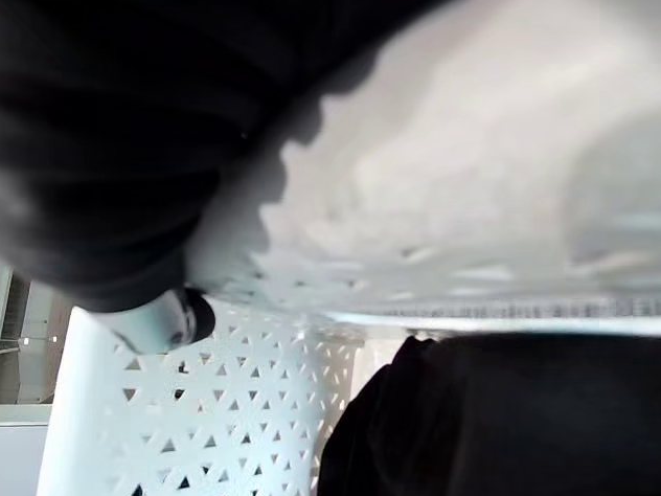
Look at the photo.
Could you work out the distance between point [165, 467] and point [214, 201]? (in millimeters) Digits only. 104
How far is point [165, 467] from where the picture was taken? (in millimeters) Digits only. 109
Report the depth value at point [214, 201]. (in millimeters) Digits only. 68
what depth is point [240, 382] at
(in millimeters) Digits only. 141
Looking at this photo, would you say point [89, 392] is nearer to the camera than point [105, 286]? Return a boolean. False
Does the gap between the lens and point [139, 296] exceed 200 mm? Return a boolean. False
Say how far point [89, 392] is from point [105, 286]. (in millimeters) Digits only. 54
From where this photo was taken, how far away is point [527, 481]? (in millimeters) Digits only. 71
